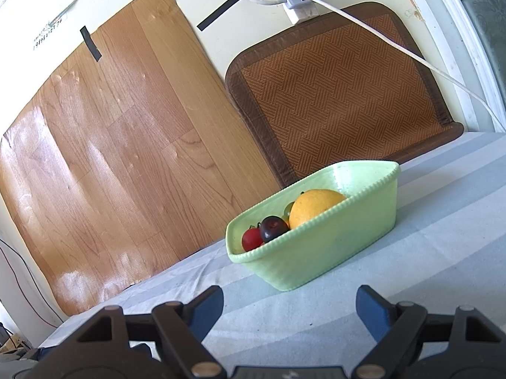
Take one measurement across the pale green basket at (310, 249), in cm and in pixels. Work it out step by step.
Physical span ≈ 14.5 cm
Edge pixels: (244, 264), (397, 178)
Apparent span = √((397 - 244)² + (264 - 178)²) = 176 px
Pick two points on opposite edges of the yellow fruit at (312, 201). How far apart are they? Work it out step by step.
Physical span ≈ 4.4 cm
Edge pixels: (289, 215), (333, 190)
Apparent span = √((333 - 289)² + (215 - 190)²) = 51 px
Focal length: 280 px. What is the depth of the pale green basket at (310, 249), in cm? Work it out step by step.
Depth = focal length · physical span / apparent span = 280 · 14.5 / 176 = 23.1 cm
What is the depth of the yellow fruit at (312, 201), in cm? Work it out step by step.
Depth = focal length · physical span / apparent span = 280 · 4.4 / 51 = 24.2 cm
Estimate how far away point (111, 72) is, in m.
0.44
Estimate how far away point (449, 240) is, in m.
0.19
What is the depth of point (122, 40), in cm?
41.3
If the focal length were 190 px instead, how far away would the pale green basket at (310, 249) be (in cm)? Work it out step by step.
Depth = focal length · physical span / apparent span = 190 · 14.5 / 176 = 15.7 cm
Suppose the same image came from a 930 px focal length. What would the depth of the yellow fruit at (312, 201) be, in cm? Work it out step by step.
Depth = focal length · physical span / apparent span = 930 · 4.4 / 51 = 80.2 cm
